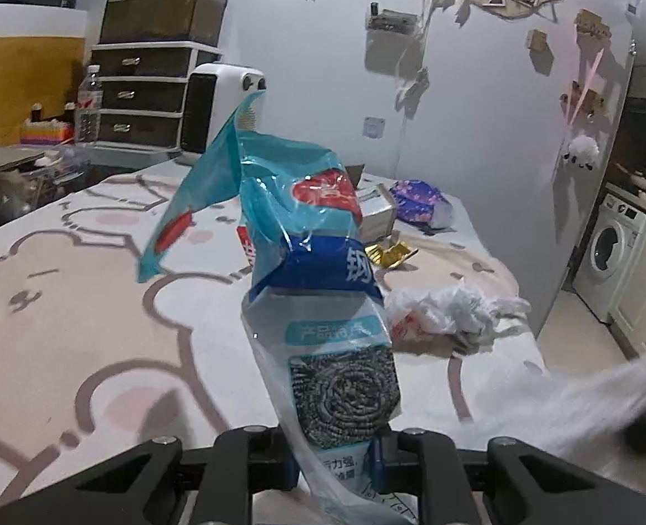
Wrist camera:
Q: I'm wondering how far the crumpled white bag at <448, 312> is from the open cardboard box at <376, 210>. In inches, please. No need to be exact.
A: ~9 inches
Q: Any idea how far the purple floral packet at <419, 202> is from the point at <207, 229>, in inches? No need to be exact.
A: Somewhere around 15 inches.
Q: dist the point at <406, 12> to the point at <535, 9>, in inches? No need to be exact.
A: Just about 14 inches.
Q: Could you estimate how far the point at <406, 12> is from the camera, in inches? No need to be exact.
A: Around 36 inches.
